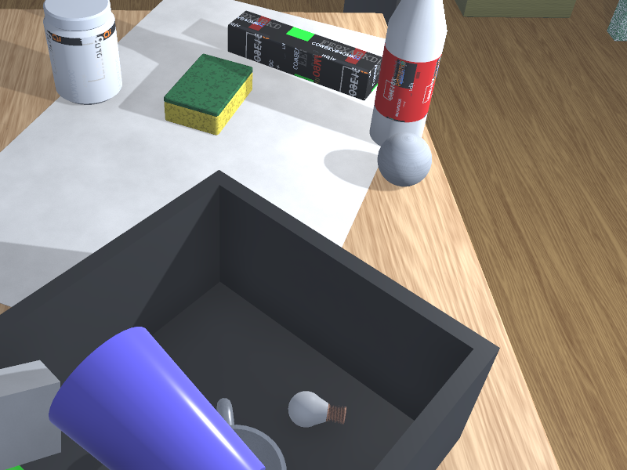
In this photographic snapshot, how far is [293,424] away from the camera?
1.884 ft

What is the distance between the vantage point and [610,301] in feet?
5.630

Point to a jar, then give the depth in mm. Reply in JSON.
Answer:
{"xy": [83, 49], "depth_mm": 783}

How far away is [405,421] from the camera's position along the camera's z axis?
585mm

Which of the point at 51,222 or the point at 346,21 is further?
the point at 346,21

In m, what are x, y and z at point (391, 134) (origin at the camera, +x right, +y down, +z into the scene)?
(0.086, -0.111, 0.815)

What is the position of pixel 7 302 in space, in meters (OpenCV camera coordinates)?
(-0.263, 0.058, 0.636)

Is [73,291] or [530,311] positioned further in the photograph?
[530,311]

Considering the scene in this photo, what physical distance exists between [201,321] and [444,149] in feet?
5.032

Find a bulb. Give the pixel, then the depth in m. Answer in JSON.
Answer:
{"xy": [313, 410], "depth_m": 0.557}

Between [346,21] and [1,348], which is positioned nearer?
[1,348]

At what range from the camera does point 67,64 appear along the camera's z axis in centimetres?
79.6

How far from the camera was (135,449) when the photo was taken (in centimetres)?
40.4

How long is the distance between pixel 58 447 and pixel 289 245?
21.5 cm

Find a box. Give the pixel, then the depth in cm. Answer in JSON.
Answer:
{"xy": [304, 55], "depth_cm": 89.0}

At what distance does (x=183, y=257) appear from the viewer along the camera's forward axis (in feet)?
1.962

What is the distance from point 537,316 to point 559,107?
861 millimetres

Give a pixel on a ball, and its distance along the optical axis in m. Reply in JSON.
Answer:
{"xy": [404, 159], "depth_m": 0.747}

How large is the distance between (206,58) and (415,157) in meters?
0.289

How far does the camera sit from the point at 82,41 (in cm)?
77.7

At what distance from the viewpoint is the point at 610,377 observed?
1.562 meters
